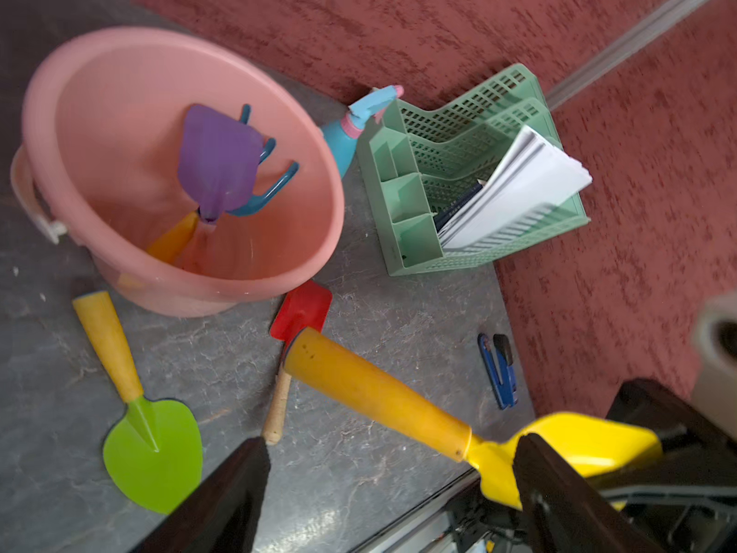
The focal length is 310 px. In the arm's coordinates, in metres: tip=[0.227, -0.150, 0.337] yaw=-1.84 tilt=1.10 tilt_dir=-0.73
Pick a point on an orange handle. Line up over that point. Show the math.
Orange handle: at (373, 393)
Going straight down, the gripper lands at: (183, 441)
Offset right in the picture ≈ 0.030 m
Offset up in the picture ≈ 0.022 m
Picture right, in the arm's axes = (cos(yaw), sin(yaw)) = (cos(-1.84), sin(-1.84)) = (-0.266, -0.964)
Picture up, in the arm's axes = (-sin(yaw), cos(yaw)) = (0.964, -0.266)
Move = offset right * picture right + offset up * picture up = 0.030 * (-0.266, -0.964) + 0.022 * (0.964, -0.266) = (0.013, -0.035) m
New position = tip + move = (0.227, -0.150) + (0.013, -0.035) = (0.240, -0.185) m
Length of the move = sqrt(0.013^2 + (-0.035)^2) = 0.037 m
Lined up to begin with (within 0.02 m)? 0.037 >= 0.02, so no
